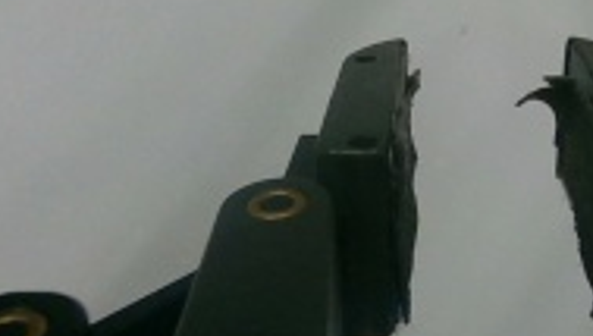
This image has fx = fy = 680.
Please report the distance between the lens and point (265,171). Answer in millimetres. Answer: ~198mm
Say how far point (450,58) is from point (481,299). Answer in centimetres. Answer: ~7.2cm
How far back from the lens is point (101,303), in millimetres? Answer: ~192mm
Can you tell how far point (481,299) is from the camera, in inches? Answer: ~7.2in
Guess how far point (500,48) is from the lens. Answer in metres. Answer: ~0.203m
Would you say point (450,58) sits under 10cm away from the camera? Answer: No
